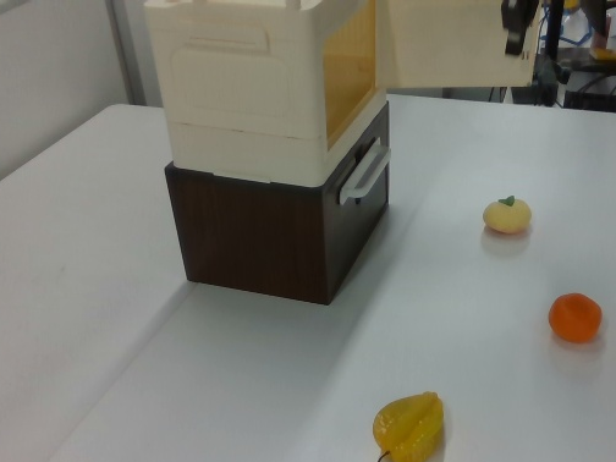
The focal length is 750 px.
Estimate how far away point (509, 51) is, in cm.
108.0
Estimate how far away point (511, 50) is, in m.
1.076
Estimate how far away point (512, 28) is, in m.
1.041
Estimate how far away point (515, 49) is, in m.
1.072
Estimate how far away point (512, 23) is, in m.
1.036
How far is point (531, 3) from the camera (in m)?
1.020
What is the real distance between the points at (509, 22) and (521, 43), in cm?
4.4
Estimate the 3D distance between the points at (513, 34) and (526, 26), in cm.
2.0
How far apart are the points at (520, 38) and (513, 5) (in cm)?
8.3
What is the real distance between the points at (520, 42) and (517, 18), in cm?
6.4
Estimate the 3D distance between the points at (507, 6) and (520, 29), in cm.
5.0
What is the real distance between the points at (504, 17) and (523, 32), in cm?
5.5
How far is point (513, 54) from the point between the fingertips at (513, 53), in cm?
0.7
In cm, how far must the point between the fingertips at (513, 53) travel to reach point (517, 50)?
1.2
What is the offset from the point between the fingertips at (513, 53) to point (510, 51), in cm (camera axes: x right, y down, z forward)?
-0.8, 0.2, -1.1
